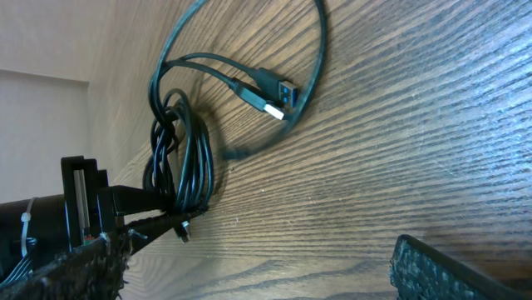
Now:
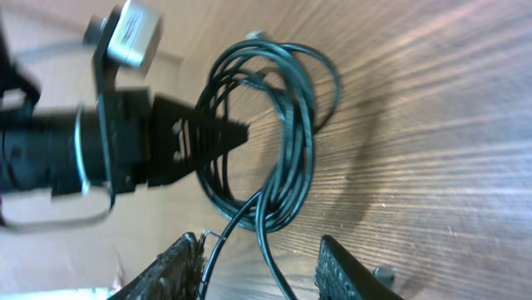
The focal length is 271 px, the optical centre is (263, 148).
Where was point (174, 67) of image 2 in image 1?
[81, 92]
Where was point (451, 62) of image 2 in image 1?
[286, 45]
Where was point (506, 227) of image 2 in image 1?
[343, 185]
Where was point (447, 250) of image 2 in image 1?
[311, 219]
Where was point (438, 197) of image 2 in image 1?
[297, 172]
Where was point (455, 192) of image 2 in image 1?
[308, 163]
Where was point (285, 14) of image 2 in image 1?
[164, 21]
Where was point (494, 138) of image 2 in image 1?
[323, 108]
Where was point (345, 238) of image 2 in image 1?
[241, 231]
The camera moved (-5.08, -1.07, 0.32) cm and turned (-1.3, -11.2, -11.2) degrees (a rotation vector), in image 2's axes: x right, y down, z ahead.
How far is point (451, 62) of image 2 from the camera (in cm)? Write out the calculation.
Same point in image 1: (286, 45)
Lens distortion: small
Corrected for the turn = (286, 45) rotated by (1.3, 11.2, 11.2) degrees = (363, 45)
Parallax in x = 363 - 451 = -88 px
Pixels from centre = 363 - 263 = 100 px
Depth = (focal length * move right - pixels from centre * move ahead) / parallax = (271 * (-5.08) - 100 * 0.32) / (-88) = (-1376.68 - 32) / (-88) = -1408.68 / (-88) = 16.0 cm
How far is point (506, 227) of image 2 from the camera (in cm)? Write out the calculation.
Same point in image 1: (343, 185)
Lens distortion: small
Corrected for the turn = (343, 185) rotated by (1.3, 11.2, 11.2) degrees = (395, 203)
Parallax in x = 395 - 506 = -111 px
Pixels from centre = 395 - 263 = 132 px
Depth = (focal length * move right - pixels from centre * move ahead) / parallax = (271 * (-5.08) - 132 * 0.32) / (-111) = (-1376.68 - 42.24) / (-111) = -1418.92 / (-111) = 12.8 cm
